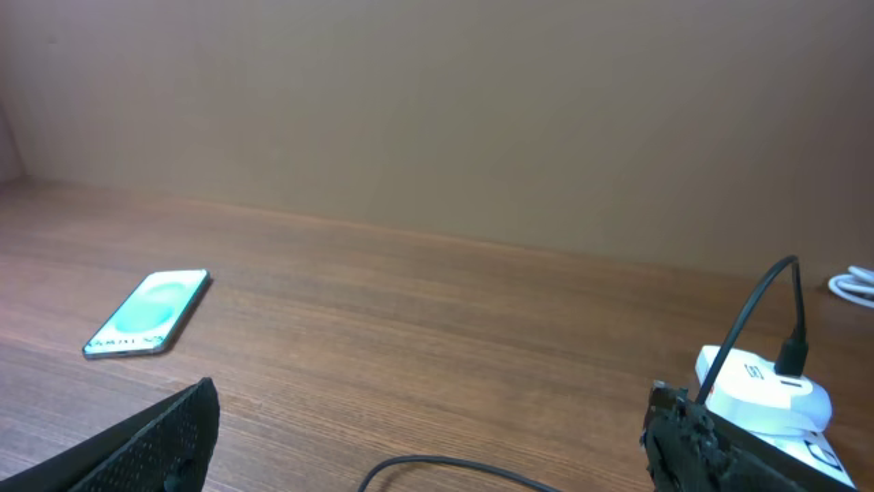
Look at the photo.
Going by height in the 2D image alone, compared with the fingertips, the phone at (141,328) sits higher.
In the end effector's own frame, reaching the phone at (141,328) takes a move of 0.276 m left, 0.172 m down and 0.269 m forward.
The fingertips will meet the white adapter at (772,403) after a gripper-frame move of 0.221 m right, 0.142 m down and 0.148 m forward.
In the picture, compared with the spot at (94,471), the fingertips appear higher.
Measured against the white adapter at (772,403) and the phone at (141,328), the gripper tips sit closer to the white adapter.
